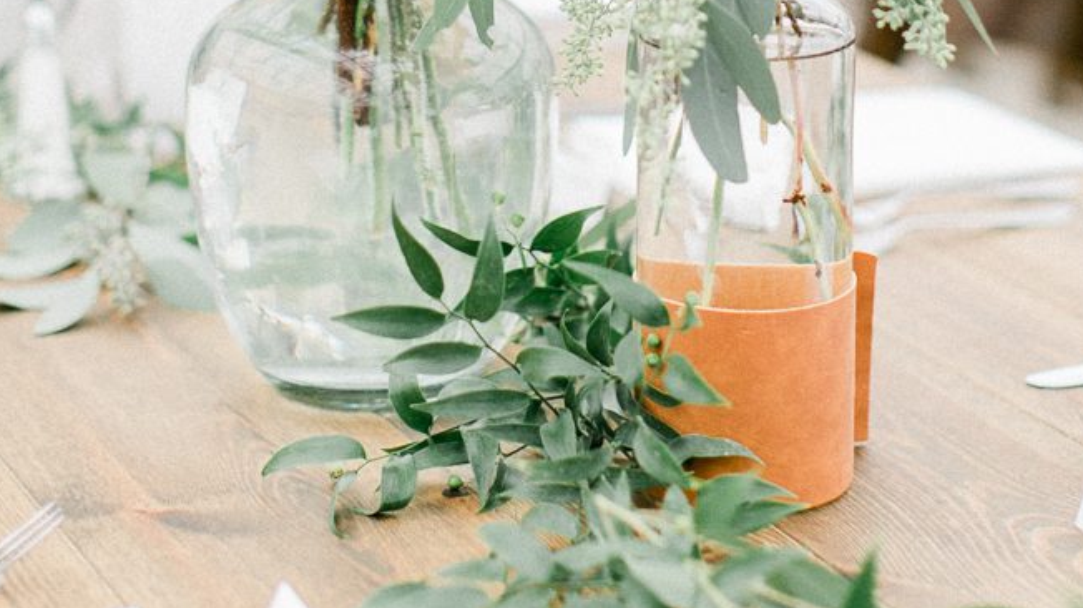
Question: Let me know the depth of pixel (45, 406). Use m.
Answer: 1.66 metres

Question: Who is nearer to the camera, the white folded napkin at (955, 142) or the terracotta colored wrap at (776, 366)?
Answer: the terracotta colored wrap

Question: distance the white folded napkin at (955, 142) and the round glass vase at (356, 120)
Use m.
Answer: 0.52 metres

